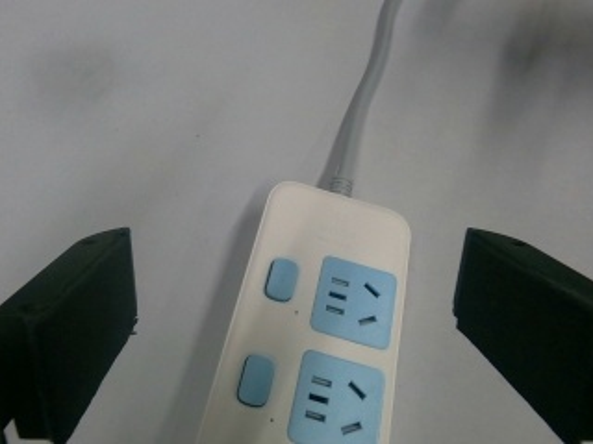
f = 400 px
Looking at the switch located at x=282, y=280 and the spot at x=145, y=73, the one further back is the spot at x=145, y=73.
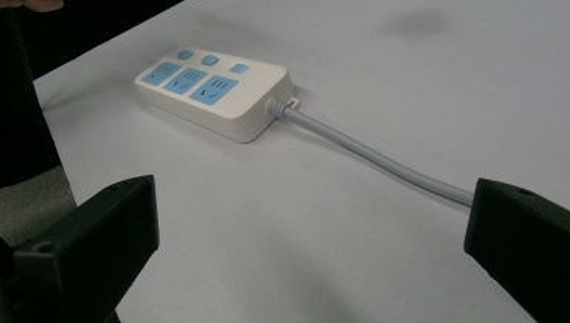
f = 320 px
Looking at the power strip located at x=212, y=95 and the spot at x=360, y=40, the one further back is the spot at x=360, y=40.
